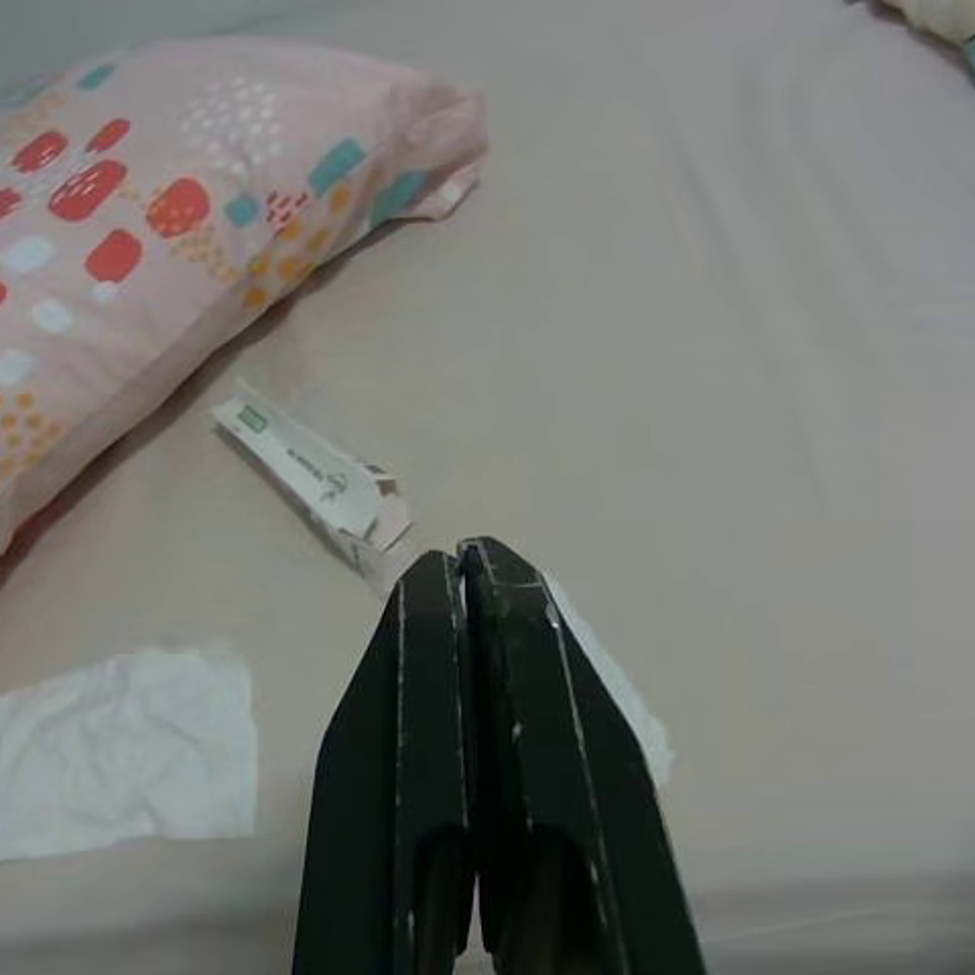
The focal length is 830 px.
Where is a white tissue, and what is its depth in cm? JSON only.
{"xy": [80, 764], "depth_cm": 40.2}
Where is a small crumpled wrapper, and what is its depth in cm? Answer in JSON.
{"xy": [313, 464], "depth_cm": 43.0}
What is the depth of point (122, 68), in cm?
51.7
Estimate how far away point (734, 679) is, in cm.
35.9
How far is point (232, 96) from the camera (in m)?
0.472
